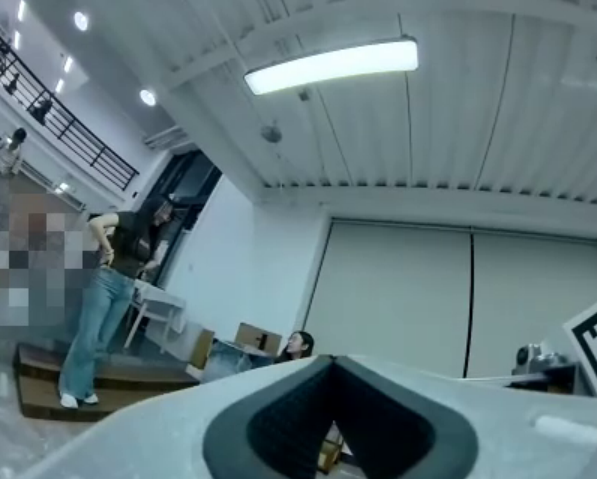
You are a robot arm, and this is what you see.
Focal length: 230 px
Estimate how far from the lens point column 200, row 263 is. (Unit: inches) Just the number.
133.8
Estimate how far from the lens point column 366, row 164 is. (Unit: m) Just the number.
2.357
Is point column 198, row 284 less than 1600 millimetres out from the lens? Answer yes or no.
No
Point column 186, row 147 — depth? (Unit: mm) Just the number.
6398
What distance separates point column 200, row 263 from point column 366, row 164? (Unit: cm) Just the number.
276.4
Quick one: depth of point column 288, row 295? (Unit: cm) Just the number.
254.8
